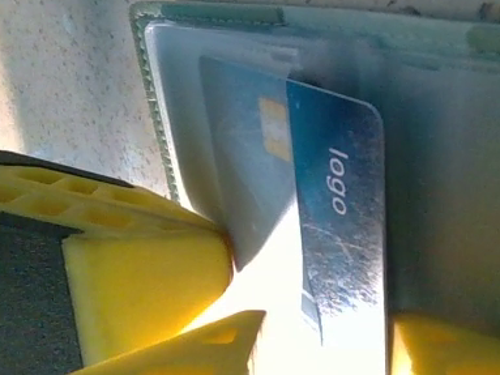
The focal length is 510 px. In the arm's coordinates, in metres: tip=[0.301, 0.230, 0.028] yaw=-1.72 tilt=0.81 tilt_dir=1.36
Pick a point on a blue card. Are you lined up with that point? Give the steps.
Blue card: pixel (337, 192)
Where the gripper would land, going straight down: (353, 316)
Error right in the picture: about -0.004 m
Error up in the picture: about 0.026 m
Picture right, in the arm's axes = (cos(yaw), sin(yaw)) = (cos(-1.72), sin(-1.72)) = (-0.149, -0.989)
Picture up, in the arm's axes = (-sin(yaw), cos(yaw)) = (0.989, -0.149)
Move = error right * picture right + error up * picture up = -0.004 * (-0.149, -0.989) + 0.026 * (0.989, -0.149) = (0.026, 0.000) m
New position = tip + move = (0.301, 0.230) + (0.026, 0.000) = (0.327, 0.230) m
Length of the move = sqrt(0.026^2 + 0.000^2) = 0.026 m
Lined up (within 0.02 m)? 0.026 >= 0.02, so no
